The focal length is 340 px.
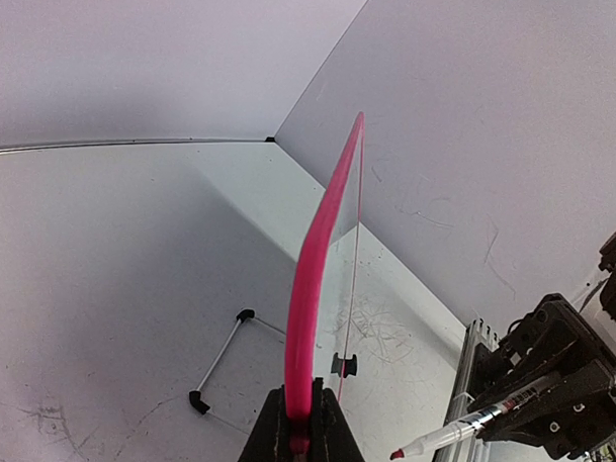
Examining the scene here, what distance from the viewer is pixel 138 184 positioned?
1.618 ft

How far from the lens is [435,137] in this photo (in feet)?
2.49

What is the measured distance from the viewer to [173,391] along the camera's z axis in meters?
0.30

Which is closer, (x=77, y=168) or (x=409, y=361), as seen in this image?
(x=77, y=168)

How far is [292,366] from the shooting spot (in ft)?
0.24

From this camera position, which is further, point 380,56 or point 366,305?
point 380,56

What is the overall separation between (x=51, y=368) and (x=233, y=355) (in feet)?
0.67

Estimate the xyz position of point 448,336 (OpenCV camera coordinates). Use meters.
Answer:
(0.303, 0.227, 0.679)

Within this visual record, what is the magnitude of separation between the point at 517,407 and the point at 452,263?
689 millimetres

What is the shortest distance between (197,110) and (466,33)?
64.6cm

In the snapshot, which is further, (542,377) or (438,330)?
(438,330)

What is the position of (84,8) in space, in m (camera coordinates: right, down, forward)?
(-0.307, -0.305, 0.335)

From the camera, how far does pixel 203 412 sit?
0.30 meters

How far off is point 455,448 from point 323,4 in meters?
0.91

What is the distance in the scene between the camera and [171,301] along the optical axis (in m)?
0.38

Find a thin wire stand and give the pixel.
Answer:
[220, 368]

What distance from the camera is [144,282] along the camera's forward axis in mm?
374

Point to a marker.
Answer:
(464, 429)

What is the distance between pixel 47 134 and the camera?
0.43 m
